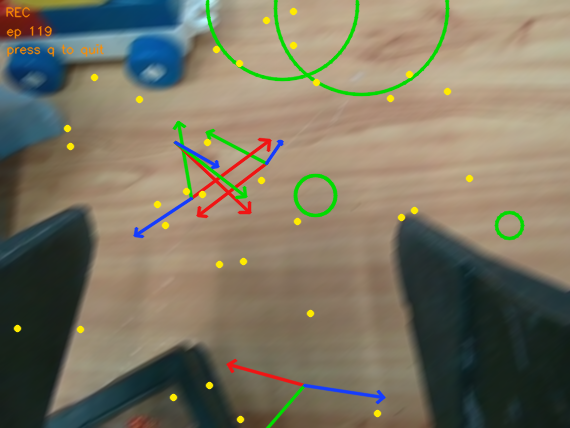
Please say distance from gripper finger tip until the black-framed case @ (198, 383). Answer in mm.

Right now, the black-framed case @ (198, 383) is 54 mm from the gripper tips.

